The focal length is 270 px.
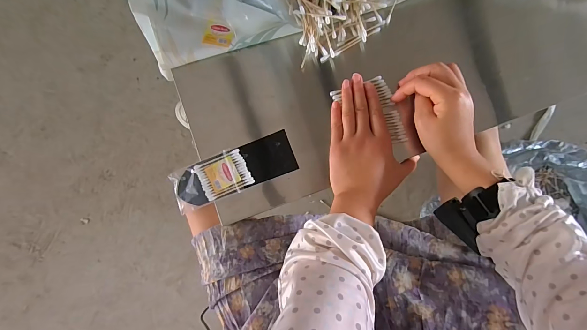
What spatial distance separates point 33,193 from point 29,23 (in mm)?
697

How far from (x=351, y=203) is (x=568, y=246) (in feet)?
0.614

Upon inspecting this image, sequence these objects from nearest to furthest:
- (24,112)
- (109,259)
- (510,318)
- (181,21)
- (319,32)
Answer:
(510,318), (319,32), (181,21), (109,259), (24,112)

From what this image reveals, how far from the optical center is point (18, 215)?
3.401 ft

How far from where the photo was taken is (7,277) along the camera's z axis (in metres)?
1.041

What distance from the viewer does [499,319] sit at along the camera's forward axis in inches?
11.79

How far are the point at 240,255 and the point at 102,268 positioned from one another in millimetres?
891

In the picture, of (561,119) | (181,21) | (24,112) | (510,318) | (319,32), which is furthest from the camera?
(24,112)

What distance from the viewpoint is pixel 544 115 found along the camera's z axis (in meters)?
0.804

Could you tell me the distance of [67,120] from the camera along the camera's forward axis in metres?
1.046

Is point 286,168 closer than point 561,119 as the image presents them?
Yes

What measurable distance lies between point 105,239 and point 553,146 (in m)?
1.481

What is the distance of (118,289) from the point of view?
95.2 centimetres

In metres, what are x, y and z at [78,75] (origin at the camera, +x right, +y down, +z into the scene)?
(-0.831, -0.344, 1.050)

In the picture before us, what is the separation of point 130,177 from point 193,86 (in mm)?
713

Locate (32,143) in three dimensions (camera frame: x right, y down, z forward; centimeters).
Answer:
(-101.1, -8.3, 105.5)

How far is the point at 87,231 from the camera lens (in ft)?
3.306

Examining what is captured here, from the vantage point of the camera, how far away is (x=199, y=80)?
1.364 feet

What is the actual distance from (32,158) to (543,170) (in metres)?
1.756

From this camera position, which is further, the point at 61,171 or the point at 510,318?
the point at 61,171

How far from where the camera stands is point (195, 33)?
0.410 meters

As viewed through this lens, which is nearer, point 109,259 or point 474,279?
point 474,279

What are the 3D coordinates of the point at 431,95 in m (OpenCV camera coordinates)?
(0.159, -0.080, 0.314)
